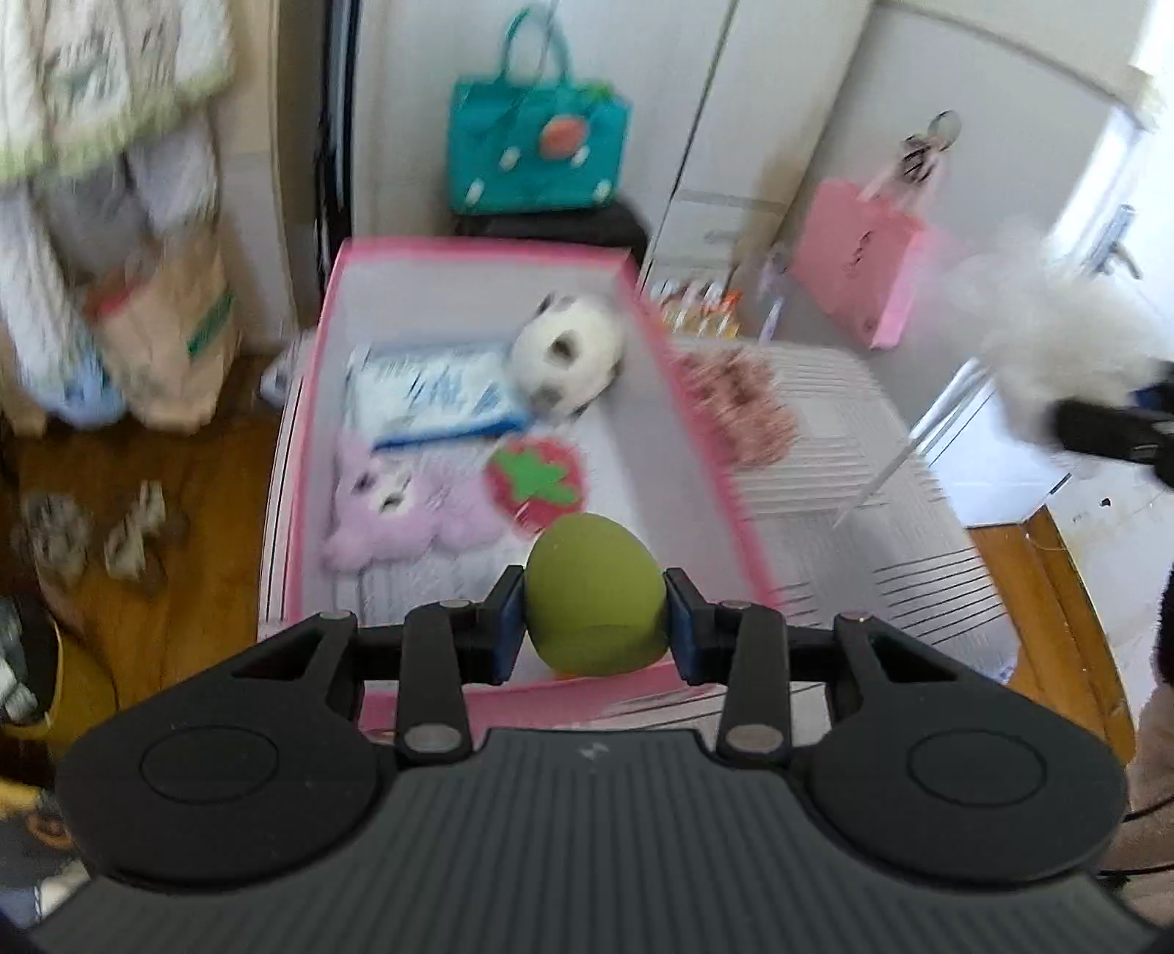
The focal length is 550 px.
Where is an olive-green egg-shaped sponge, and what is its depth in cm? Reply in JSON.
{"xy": [596, 596], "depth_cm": 12.7}
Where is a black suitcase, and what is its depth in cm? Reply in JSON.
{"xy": [557, 219], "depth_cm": 89.4}
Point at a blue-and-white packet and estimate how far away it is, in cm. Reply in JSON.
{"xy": [434, 392], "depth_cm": 37.2}
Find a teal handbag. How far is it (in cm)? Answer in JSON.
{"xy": [539, 144], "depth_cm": 78.1}
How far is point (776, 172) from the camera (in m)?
1.138
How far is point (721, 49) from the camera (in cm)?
86.1
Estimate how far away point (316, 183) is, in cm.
105.8
